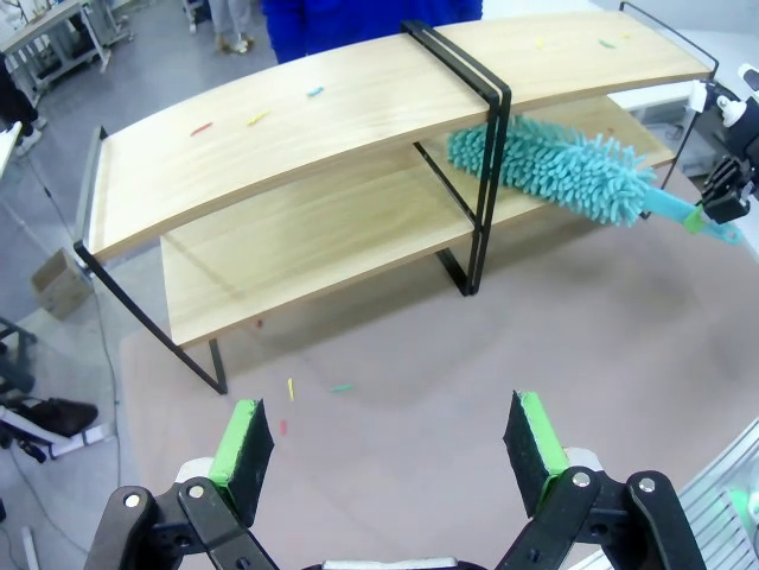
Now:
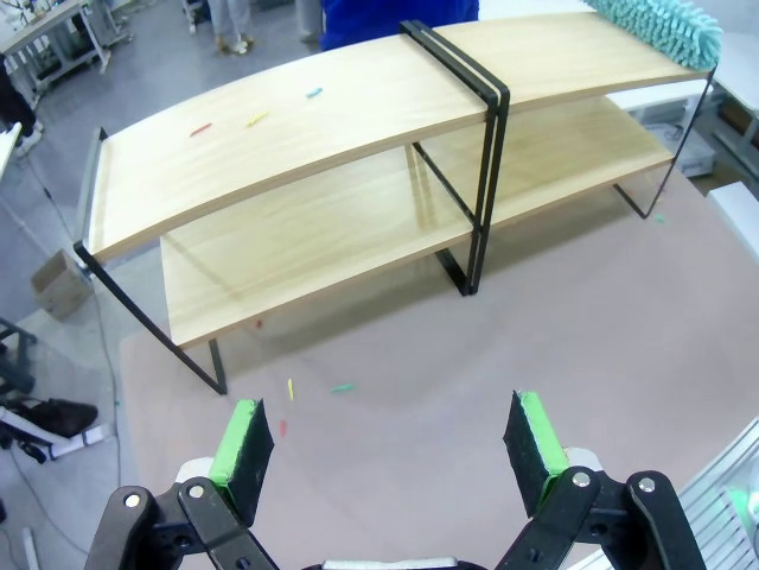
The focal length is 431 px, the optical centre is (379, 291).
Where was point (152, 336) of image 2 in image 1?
[152, 336]
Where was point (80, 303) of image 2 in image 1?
[80, 302]
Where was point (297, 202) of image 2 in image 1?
[297, 201]
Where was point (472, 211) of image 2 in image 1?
[473, 211]
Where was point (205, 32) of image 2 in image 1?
[206, 31]
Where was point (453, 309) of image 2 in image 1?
[454, 309]
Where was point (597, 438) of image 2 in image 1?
[597, 439]
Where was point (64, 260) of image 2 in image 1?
[64, 259]
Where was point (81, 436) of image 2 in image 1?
[81, 435]
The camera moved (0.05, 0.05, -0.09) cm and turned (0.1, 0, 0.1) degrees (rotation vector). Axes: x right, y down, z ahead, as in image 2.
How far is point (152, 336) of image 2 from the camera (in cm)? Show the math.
In image 1: (152, 336)
Lens distortion: too large to triangulate
Depth by eye: about 67.2 cm
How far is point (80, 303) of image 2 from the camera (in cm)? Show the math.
In image 1: (80, 302)
Lens distortion: too large to triangulate
Depth by eye: about 170.1 cm
